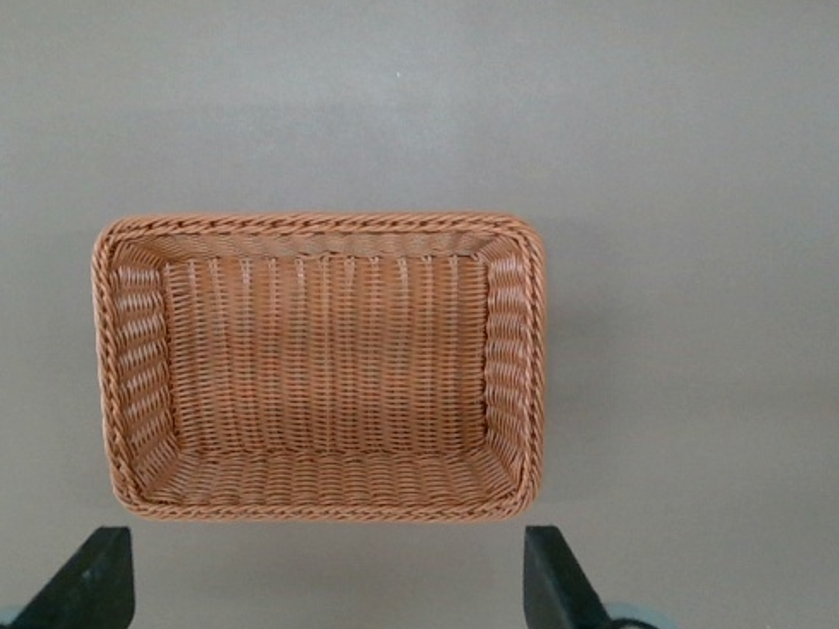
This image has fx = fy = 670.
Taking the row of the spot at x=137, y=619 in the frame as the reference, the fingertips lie above it.
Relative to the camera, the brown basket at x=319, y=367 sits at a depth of 56.5 centimeters.
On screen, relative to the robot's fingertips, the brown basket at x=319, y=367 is higher.
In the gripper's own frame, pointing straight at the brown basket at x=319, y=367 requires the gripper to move down.
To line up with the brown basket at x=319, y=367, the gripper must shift left.
